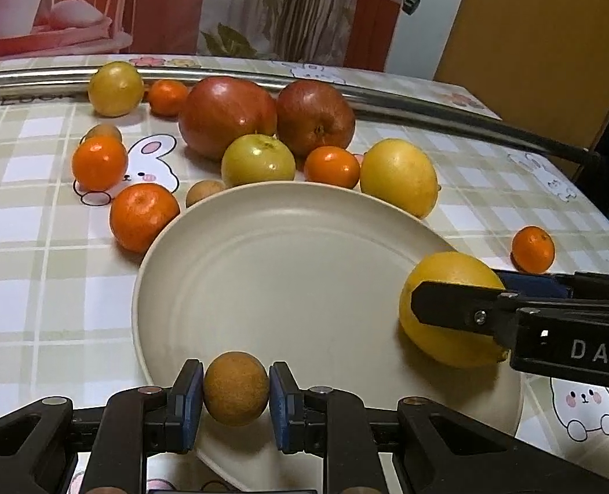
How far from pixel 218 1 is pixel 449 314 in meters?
0.663

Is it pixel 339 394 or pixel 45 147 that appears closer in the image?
pixel 339 394

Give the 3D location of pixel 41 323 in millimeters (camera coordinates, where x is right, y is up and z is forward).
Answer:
(-124, -36, 177)

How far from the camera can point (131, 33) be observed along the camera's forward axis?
0.612 m

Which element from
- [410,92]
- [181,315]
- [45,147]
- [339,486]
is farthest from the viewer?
[410,92]

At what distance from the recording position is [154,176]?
0.282 meters

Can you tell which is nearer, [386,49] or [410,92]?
[410,92]

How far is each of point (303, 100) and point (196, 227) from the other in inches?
5.60

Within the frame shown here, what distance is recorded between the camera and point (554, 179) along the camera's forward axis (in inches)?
19.46

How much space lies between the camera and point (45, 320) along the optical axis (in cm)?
17.9

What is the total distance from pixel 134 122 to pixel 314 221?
180 millimetres

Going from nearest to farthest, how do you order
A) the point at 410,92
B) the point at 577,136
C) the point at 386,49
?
the point at 410,92 < the point at 577,136 < the point at 386,49

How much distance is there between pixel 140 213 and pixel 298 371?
0.112m

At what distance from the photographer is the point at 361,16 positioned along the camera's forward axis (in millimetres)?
743

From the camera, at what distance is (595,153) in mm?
600

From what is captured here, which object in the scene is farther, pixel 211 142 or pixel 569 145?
pixel 569 145

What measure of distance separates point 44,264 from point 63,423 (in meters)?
0.155

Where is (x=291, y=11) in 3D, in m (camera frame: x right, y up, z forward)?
(-0.008, 0.418, 0.690)

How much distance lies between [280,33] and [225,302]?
25.58 inches

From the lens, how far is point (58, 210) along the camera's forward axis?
0.235 m

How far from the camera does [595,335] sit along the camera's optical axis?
0.106m

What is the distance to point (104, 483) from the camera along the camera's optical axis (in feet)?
0.190

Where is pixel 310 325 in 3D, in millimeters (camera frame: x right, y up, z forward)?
(4, -40, 218)
